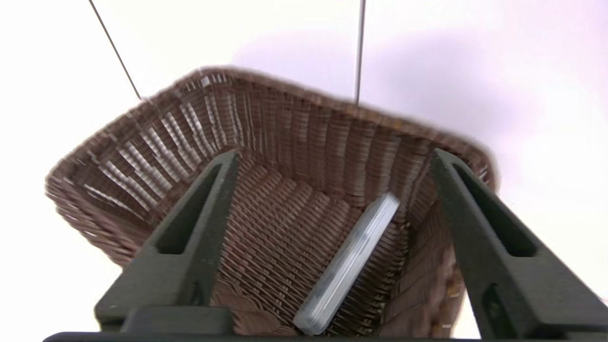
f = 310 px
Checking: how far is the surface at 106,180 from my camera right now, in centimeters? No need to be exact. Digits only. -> 27
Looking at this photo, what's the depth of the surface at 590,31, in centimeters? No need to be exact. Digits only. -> 15
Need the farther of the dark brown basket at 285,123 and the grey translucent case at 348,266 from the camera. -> dark brown basket
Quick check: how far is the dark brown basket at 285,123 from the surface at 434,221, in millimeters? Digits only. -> 170
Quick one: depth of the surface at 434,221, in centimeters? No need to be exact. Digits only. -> 22
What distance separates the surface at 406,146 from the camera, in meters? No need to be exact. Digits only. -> 0.24
